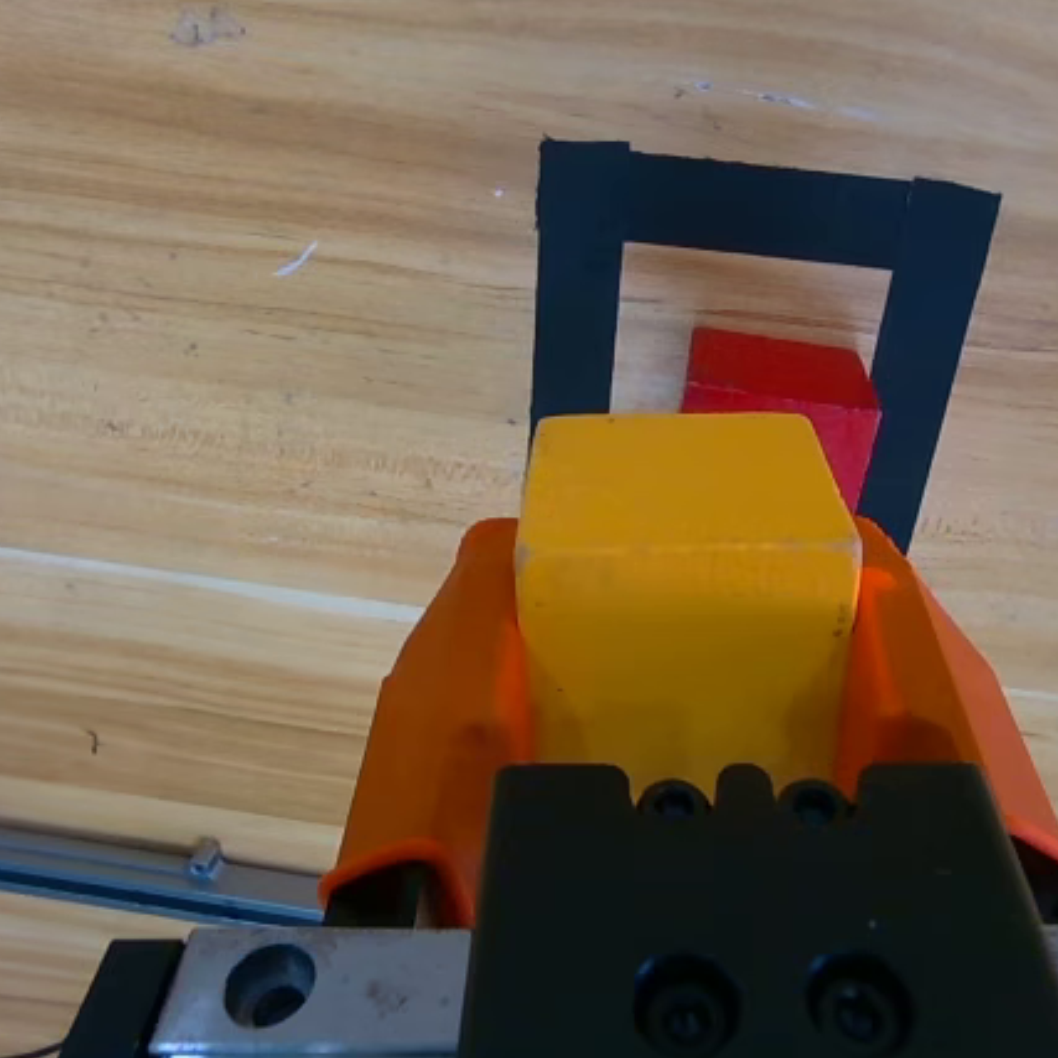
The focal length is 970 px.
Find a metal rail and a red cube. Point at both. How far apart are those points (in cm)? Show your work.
Metal rail: pixel (16, 846), depth ≈ 32.7 cm
Red cube: pixel (781, 390), depth ≈ 19.9 cm
Difference in the image plane ≈ 27.8 cm
Depth difference = 32.7 - 19.9 = 12.8 cm
Distance = √(difference in the image plane² + depth difference²) = √(27.8² + 12.8²) = 30.6 cm
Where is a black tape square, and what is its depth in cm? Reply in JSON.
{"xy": [578, 278], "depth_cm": 23.1}
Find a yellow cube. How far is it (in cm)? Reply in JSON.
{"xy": [690, 581], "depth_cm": 11.6}
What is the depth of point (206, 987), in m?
0.077
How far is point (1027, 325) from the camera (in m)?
0.225
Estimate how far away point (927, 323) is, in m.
0.227
